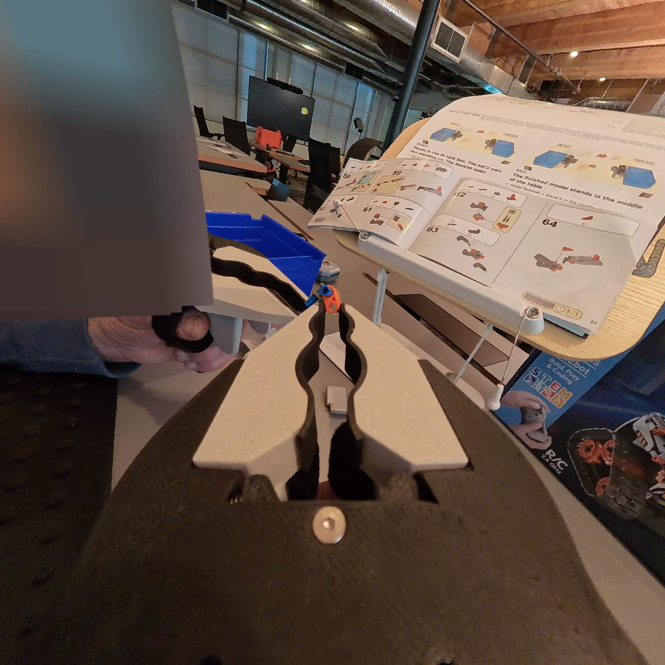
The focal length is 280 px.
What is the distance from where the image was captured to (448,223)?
31.0 centimetres

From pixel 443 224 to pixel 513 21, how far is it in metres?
6.388

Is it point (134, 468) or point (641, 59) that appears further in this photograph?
point (641, 59)

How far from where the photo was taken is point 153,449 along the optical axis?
0.216ft

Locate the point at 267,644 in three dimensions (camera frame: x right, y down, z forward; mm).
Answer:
(-9, 42, 38)

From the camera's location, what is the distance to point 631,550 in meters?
0.274

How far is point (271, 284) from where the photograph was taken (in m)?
0.186

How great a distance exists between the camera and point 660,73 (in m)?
4.010

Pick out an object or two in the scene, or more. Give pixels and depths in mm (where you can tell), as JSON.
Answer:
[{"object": "blue bin", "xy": [273, 241], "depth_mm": 567}, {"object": "grey block", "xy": [328, 269]}, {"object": "open instruction booklet", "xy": [503, 223], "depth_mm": 295}]

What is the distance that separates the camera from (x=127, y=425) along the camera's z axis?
26.3 centimetres

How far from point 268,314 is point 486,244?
0.815 ft

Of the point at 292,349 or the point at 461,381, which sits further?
the point at 461,381

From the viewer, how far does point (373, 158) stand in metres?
3.143

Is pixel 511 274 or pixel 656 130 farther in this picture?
pixel 656 130

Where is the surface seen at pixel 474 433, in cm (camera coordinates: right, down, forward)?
(3.6, 2.5, 7.0)

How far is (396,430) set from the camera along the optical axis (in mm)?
71

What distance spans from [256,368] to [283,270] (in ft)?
1.177

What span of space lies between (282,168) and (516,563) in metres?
5.337
